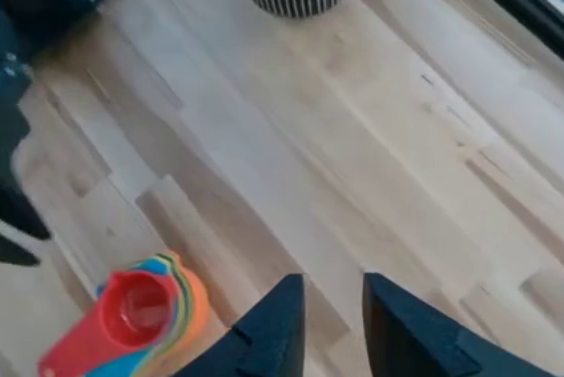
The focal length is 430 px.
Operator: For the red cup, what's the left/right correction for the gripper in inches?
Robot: 5.9 in left
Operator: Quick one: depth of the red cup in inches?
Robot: about 13.8 in
